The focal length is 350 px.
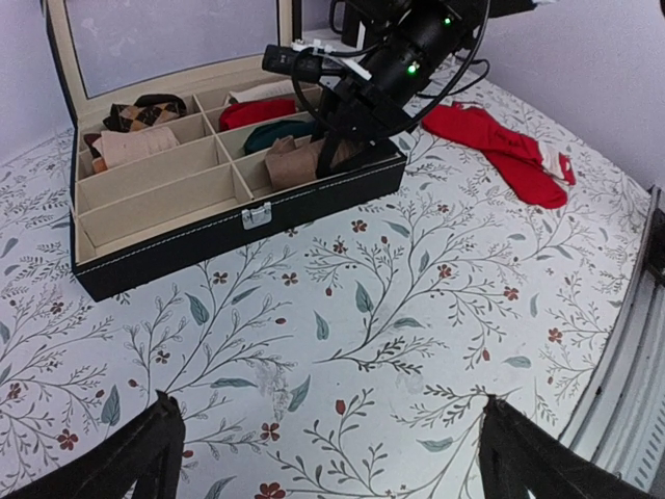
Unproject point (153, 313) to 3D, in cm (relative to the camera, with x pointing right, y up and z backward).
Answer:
(-15.0, -5.9, -27.4)

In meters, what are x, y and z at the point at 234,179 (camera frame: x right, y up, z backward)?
(-0.093, 0.064, -0.337)

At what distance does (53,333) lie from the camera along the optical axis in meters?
0.246

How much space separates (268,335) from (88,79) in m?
0.433

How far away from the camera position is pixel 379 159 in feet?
1.123

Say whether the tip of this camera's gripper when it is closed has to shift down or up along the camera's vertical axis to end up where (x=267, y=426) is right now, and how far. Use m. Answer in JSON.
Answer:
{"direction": "down", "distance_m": 0.077}

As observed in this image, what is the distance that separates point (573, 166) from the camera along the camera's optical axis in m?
0.486

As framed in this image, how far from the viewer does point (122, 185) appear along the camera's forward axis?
0.314 meters

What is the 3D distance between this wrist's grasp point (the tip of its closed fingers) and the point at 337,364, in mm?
174

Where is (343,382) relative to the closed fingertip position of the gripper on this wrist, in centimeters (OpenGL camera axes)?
(1.1, -5.2, -16.0)

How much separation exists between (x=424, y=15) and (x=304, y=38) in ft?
1.387

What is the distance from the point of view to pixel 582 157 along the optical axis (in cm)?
51.3

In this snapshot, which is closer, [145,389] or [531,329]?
[145,389]

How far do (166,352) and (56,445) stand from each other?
12.7 centimetres

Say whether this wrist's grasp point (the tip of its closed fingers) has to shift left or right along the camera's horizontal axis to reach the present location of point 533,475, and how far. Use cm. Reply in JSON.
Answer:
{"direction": "right", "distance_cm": 4.6}

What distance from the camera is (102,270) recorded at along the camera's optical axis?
252mm

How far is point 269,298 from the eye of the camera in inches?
11.60

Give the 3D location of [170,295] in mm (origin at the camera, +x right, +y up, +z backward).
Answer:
(-138, -45, -286)

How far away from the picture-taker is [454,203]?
1.284 ft

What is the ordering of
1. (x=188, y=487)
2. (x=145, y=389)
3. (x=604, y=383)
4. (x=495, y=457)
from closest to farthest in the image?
(x=495, y=457) < (x=188, y=487) < (x=145, y=389) < (x=604, y=383)

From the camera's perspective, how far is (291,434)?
225 mm

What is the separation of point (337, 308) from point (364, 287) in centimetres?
3.3

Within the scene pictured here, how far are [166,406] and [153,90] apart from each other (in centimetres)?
44.5

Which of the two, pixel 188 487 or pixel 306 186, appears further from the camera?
pixel 306 186

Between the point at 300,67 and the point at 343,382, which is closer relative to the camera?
the point at 343,382

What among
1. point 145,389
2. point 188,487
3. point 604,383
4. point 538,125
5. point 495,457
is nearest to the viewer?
point 495,457

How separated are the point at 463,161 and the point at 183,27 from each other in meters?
0.453
